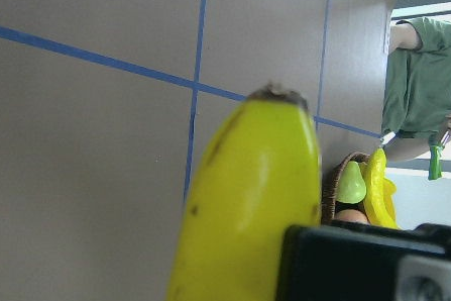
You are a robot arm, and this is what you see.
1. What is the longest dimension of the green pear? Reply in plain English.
It's about 8.8 cm long.
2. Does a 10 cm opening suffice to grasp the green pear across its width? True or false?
True.
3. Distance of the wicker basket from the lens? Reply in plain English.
The depth is 95.4 cm.
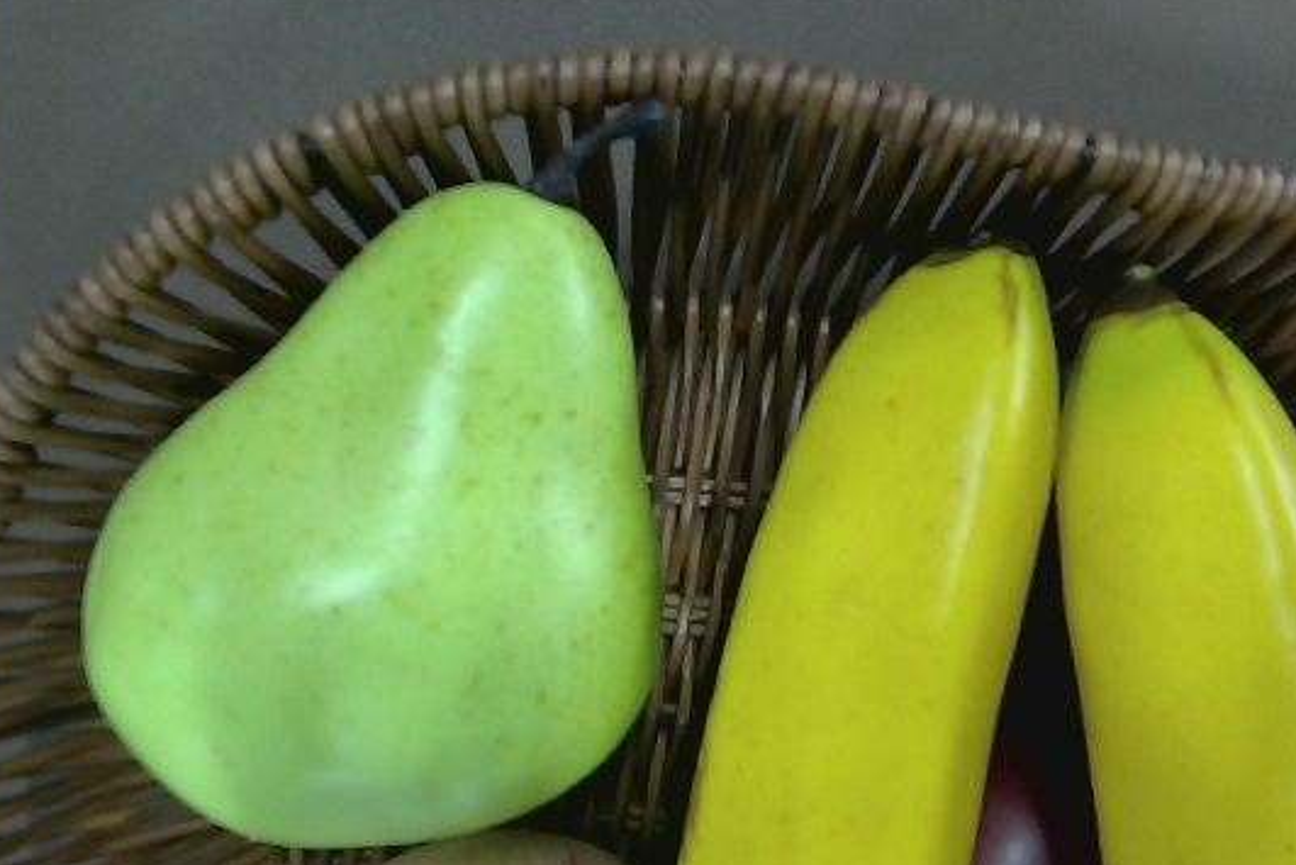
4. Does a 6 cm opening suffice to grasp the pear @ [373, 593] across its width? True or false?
False.
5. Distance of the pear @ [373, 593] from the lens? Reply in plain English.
The depth is 13.1 cm.
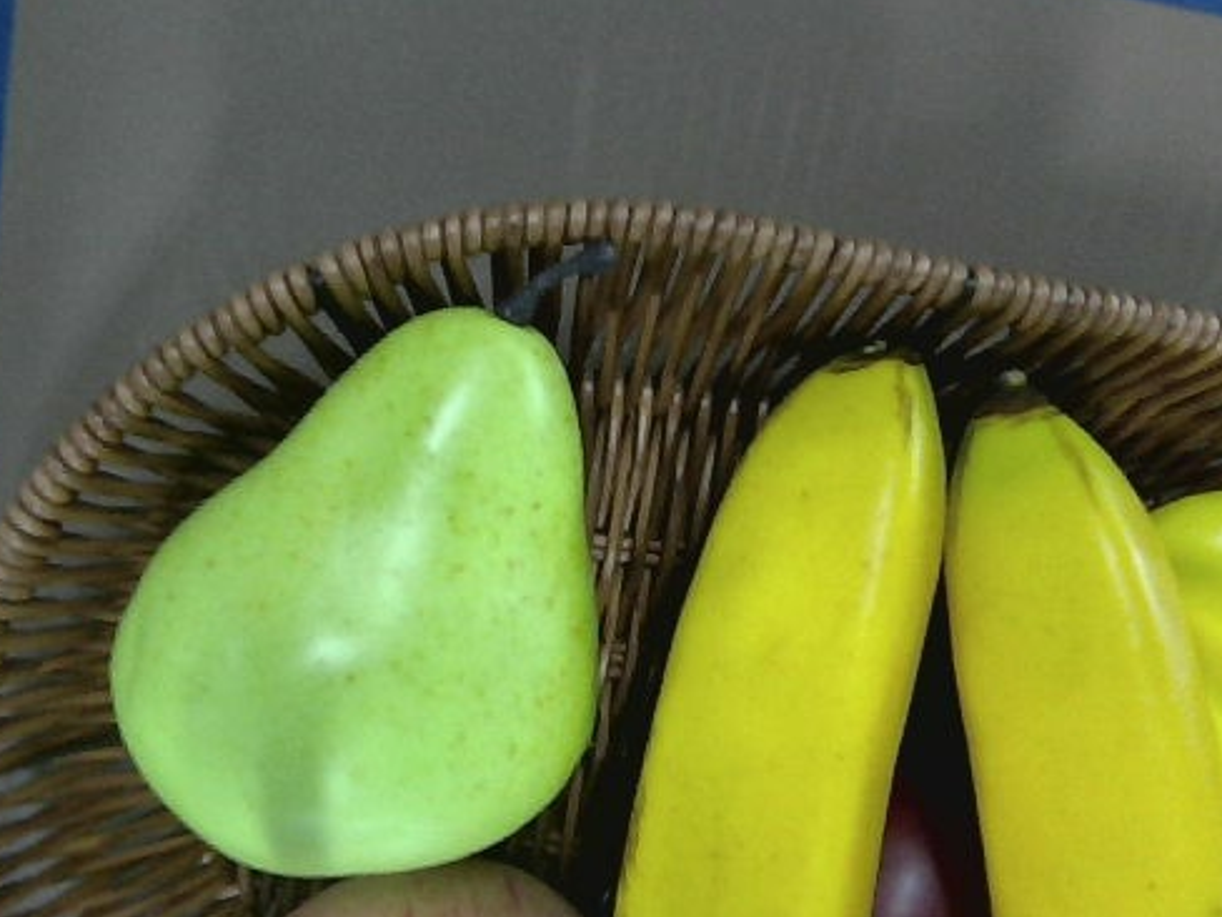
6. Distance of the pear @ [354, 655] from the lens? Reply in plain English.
The depth is 15.9 cm.
